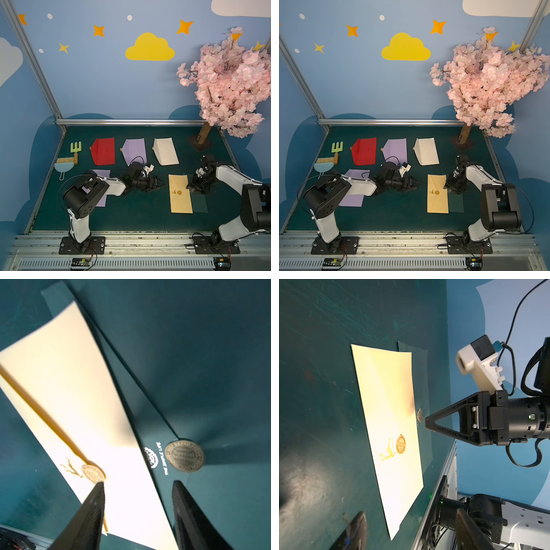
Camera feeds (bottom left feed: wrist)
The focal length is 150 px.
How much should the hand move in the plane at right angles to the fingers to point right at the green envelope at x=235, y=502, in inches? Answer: 2.7 inches to the right / 0.6 inches down
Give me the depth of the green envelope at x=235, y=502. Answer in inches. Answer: 4.1 inches
